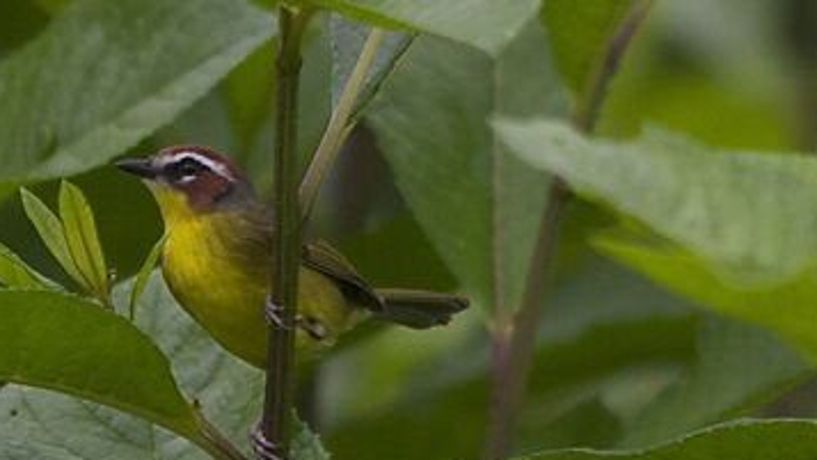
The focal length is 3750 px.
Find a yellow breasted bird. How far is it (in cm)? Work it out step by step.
Location: (246, 262)
Edge pixels: (117, 165), (438, 326)
Span in the image = √((438 − 117)² + (326 − 165)²) = 359 px
Real span ≈ 13.6 cm
Distance = focal length × real span / span in the image = 3750 × 13.6 / 359 = 142.1 cm
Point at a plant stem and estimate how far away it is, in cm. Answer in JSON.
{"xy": [280, 435], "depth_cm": 102.8}
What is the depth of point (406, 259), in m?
1.476
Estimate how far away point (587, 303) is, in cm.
148.6
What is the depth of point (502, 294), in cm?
132.2
